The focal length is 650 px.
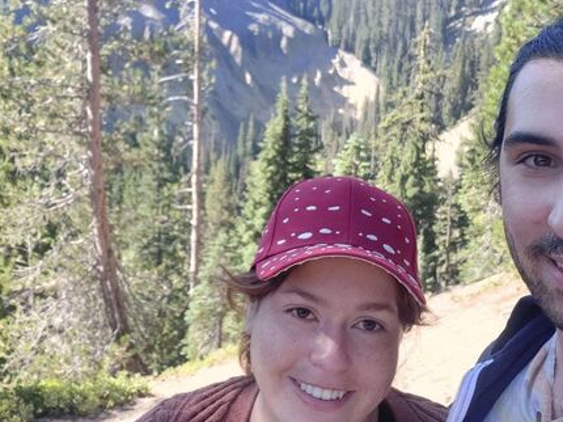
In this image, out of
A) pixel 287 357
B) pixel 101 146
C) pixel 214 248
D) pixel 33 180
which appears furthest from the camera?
pixel 214 248

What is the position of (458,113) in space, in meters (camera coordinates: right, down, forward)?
(21.46, -11.80, 76.93)

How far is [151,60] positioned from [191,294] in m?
9.24

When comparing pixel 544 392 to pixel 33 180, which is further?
pixel 33 180

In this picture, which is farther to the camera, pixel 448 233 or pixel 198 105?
pixel 448 233

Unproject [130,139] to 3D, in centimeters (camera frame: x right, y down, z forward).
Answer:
(-301, -144, 1306)

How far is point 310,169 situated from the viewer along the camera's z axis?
82.1 feet

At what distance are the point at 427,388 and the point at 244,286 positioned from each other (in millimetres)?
6457

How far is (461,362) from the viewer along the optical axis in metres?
8.61

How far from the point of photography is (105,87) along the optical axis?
11710 mm

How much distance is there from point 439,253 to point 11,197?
19.5 m

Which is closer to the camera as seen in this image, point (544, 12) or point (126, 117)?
point (544, 12)

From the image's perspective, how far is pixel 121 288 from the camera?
13.1m

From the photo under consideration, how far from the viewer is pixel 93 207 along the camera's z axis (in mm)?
12119

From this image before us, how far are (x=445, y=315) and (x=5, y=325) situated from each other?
9.69m

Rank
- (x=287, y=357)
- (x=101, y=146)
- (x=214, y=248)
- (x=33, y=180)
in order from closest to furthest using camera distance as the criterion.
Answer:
(x=287, y=357) → (x=101, y=146) → (x=33, y=180) → (x=214, y=248)

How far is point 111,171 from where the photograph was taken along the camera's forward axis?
12.8 m

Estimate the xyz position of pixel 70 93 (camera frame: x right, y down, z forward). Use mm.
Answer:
(-3647, -2037, 11295)

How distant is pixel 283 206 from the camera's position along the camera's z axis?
212 centimetres

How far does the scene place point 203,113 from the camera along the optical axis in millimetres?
17409

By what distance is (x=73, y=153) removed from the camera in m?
11.7

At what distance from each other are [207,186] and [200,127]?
27.3 m

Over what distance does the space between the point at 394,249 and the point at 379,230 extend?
0.08 metres
